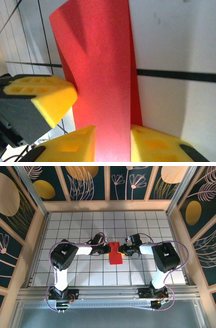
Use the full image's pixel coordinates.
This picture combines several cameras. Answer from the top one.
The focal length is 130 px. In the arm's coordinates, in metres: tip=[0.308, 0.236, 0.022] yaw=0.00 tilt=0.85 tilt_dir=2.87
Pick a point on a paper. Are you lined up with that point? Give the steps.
Paper: pixel (101, 67)
Going straight down, the gripper lands at: (121, 125)
Error right in the picture ≈ -0.017 m
Error up in the picture ≈ 0.043 m
Picture right, in the arm's axes = (cos(yaw), sin(yaw)) = (cos(0.00), sin(0.00)) = (1.000, 0.000)
Picture up, in the arm's axes = (-sin(yaw), cos(yaw)) = (0.000, 1.000)
Move = error right × picture right + error up × picture up = -0.017 × (1.000, 0.000) + 0.043 × (0.000, 1.000) = (-0.017, 0.043) m
New position = tip + move = (0.308, 0.236) + (-0.017, 0.043) = (0.291, 0.279) m
Length of the move = √((-0.017)² + 0.043²) = 0.046 m
Lined up (within 0.02 m)? 0.046 ≥ 0.02, so no
